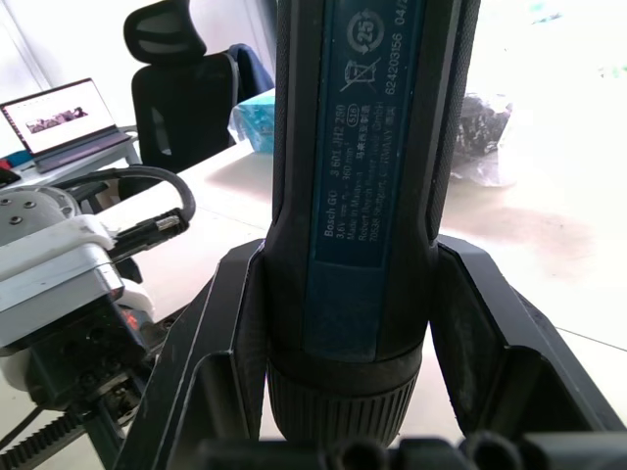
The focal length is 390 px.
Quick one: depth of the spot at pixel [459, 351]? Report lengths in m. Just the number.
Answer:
0.069
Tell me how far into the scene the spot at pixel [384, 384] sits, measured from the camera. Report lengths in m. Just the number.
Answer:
0.080
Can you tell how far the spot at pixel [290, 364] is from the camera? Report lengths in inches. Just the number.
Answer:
3.2
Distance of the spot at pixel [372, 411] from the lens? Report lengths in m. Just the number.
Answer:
0.082
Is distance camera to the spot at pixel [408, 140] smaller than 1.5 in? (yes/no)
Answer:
No.
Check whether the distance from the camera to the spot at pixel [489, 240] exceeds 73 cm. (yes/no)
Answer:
No.
